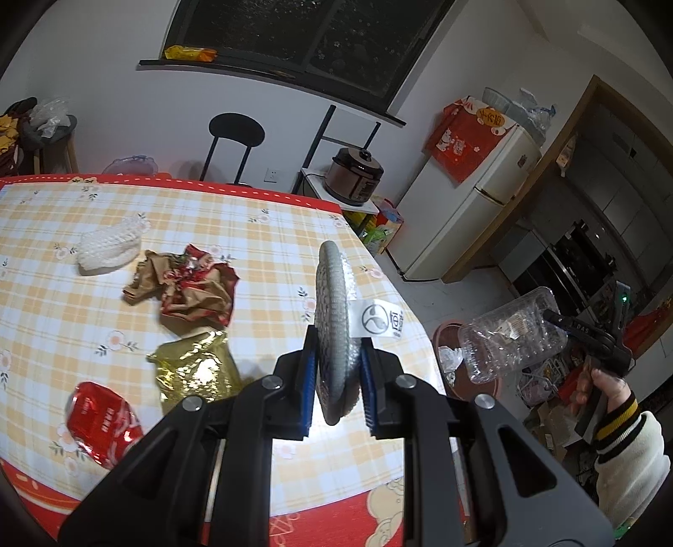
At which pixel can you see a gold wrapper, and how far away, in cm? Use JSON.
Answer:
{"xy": [195, 370], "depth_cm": 26.0}

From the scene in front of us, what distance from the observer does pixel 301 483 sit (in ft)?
0.765

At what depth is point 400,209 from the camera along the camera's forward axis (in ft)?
6.175

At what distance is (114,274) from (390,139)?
169.1 cm

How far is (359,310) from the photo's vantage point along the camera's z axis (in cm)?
9.9

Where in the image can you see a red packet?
(101,420)

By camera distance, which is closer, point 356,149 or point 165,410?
point 165,410

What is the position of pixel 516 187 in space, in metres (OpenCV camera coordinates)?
(1.249, -0.577, 1.419)

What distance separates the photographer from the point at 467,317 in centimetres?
194.7

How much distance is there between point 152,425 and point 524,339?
0.544 meters

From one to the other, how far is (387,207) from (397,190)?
202 mm

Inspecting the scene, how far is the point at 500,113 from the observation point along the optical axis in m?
1.103

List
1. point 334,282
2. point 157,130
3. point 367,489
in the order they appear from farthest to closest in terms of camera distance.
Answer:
point 157,130, point 367,489, point 334,282

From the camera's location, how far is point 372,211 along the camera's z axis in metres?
1.461

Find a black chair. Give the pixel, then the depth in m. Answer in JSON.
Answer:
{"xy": [235, 139], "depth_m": 0.874}

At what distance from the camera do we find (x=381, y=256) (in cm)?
196.4

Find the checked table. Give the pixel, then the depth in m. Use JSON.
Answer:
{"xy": [260, 235], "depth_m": 0.493}

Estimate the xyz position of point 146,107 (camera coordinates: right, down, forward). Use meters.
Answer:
(-0.886, -0.755, 0.769)

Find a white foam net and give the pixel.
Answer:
[110,248]

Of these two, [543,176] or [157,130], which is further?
[543,176]

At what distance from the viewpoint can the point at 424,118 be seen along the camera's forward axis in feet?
4.887

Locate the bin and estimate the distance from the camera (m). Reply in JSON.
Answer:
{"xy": [448, 336], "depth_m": 0.643}

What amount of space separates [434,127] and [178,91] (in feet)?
5.344
